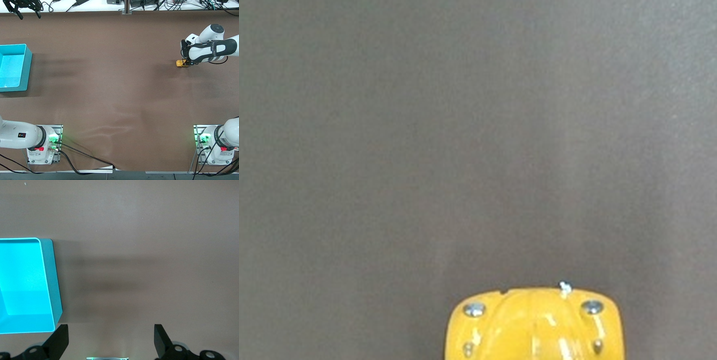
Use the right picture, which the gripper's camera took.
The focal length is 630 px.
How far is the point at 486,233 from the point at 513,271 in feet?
0.043

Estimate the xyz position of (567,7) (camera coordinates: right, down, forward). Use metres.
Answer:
(0.026, -0.049, 0.181)

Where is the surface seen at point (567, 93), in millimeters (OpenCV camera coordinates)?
(25, -24, 179)

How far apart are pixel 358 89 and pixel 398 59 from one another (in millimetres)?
14

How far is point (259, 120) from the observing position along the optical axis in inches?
7.51

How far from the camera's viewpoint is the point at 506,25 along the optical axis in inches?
7.20

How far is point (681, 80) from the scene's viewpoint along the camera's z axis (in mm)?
175

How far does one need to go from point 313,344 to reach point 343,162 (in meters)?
0.052

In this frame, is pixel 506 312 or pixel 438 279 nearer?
pixel 506 312

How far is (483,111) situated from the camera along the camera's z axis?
182 millimetres

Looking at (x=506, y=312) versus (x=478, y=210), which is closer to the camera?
(x=506, y=312)

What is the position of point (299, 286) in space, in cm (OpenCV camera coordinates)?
(-5.0, 3.0, 18.5)

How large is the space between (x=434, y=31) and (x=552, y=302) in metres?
0.084

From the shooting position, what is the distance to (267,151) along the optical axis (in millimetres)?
190

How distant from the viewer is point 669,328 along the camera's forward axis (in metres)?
0.169

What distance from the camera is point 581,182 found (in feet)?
0.578

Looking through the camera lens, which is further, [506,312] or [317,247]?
[317,247]

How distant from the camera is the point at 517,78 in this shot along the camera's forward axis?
0.181m

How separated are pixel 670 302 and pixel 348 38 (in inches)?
4.64

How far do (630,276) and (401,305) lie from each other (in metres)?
0.065

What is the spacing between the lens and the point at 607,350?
15.4cm
